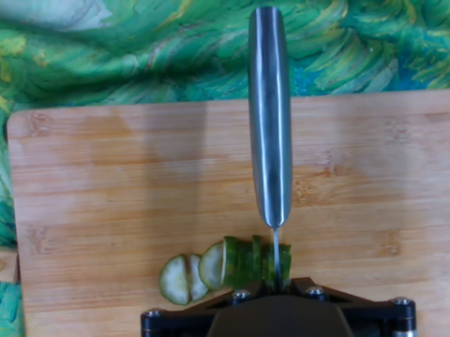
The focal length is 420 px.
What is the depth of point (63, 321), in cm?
29.3
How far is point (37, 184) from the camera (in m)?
0.29
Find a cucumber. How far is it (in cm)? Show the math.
Location: (213, 257)
Edges: (209, 288), (211, 245)
Apparent size = sqrt((211 - 209)**2 + (288 - 245)**2) = 43 px
True size ~ 2.9 cm
Depth = focal length * true size / apparent size = 420 * 2.9 / 43 = 28.3 cm
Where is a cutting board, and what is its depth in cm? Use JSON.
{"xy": [131, 172], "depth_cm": 29.2}
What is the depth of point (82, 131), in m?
0.29
